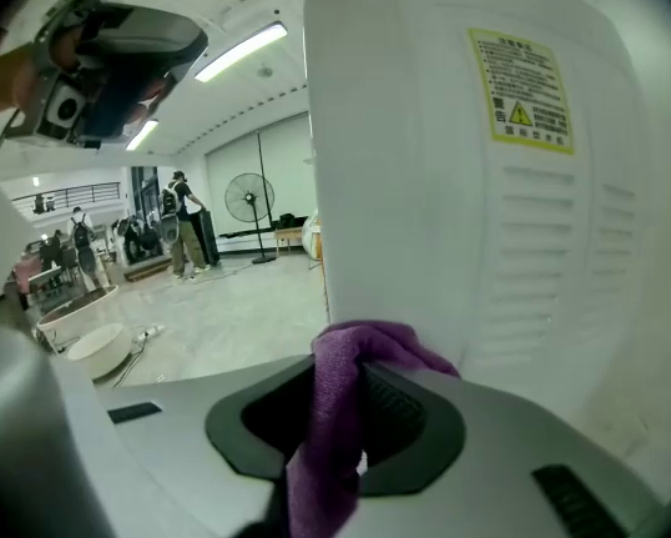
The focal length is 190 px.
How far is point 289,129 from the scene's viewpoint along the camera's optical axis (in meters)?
3.02

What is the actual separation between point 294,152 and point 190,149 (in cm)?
303.8

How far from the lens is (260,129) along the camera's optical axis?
3.14 meters

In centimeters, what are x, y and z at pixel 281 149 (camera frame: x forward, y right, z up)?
(320.3, -107.7, 231.1)

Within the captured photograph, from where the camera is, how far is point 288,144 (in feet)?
10.28

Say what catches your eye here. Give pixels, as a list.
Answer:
- cloth (329, 471)
- dispenser (443, 197)

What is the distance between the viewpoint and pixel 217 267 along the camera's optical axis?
305.2 centimetres

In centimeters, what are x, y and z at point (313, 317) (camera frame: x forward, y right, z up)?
(128.4, -15.4, -34.0)

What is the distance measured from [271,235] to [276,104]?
259.0 cm

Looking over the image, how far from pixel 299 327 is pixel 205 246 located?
3112 millimetres

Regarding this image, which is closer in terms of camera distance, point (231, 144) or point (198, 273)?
point (198, 273)

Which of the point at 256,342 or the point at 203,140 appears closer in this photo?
the point at 256,342

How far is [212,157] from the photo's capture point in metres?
3.67

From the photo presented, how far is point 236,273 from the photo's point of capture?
252.1 cm

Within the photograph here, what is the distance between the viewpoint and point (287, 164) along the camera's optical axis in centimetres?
327.1

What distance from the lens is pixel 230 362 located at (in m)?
0.91

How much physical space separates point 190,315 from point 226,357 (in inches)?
33.83

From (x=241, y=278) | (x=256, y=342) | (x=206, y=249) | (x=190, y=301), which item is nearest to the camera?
(x=256, y=342)
